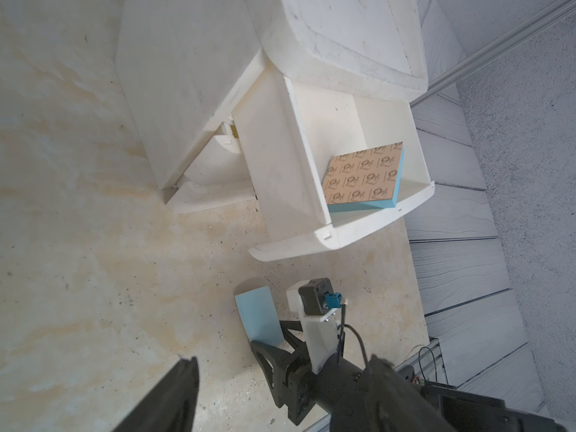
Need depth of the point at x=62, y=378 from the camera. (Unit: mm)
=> Roughly 204 mm
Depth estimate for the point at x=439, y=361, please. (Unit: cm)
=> Roughly 71.2 cm
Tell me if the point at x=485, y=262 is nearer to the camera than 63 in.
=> Yes
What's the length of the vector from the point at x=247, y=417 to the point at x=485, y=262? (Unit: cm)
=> Roughly 72.5 cm
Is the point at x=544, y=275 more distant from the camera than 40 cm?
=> Yes
